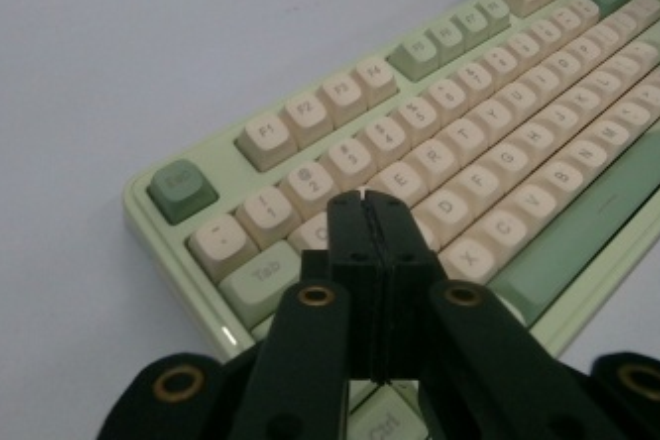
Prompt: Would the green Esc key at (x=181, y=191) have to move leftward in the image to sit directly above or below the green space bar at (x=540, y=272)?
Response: No

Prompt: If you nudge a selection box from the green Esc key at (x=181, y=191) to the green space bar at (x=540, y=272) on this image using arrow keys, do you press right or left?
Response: Right

